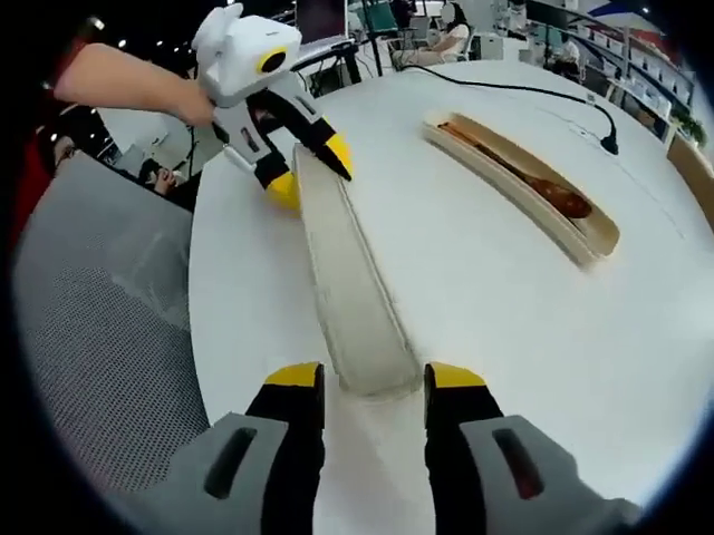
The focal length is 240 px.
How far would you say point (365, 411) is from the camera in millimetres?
117

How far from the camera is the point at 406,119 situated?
29.0 centimetres

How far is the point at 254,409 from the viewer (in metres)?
0.063

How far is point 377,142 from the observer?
10.50 inches

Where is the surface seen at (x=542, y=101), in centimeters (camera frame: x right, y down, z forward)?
(34.7, -31.9, 29.4)

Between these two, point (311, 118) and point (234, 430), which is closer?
point (234, 430)

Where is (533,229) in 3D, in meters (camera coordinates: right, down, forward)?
(0.133, -0.025, 0.157)

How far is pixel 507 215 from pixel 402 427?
17.3 centimetres

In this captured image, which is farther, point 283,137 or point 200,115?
point 283,137

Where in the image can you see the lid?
(348, 285)

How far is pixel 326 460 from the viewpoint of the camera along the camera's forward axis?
10.1cm

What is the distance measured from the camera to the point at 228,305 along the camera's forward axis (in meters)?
0.178

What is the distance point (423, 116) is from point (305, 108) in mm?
187

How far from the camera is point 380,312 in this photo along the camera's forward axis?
0.135 m

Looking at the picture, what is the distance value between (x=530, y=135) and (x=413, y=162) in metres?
0.183

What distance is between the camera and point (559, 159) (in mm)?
196

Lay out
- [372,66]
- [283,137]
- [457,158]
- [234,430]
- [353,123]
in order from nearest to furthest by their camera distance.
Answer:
[234,430], [457,158], [353,123], [283,137], [372,66]

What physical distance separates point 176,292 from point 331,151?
9.47 inches

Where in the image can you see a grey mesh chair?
(102,334)

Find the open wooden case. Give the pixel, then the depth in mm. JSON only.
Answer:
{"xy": [523, 178], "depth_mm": 168}
